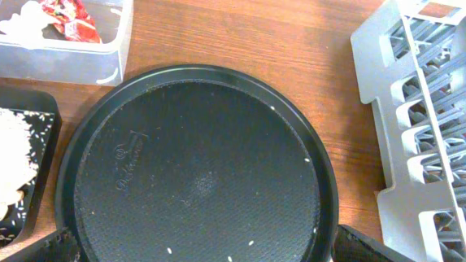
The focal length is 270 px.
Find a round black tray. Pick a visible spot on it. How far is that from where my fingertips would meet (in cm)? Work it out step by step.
Where the fingertips would meet: pixel (203, 240), depth ≈ 9.5 cm
Round black tray: pixel (198, 179), depth ≈ 35.4 cm
Forward = object depth - fingertip depth = 35.4 - 9.5 = 25.9 cm
Right of the fingertips ≈ -0.9 cm
Down from the fingertips ≈ 1.0 cm
Total distance = √(forward² + right² + down²) = √(25.9² + (-0.9)² + 1.0²) = 25.9 cm
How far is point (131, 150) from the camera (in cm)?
35.3
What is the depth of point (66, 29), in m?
0.384
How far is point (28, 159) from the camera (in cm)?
32.9
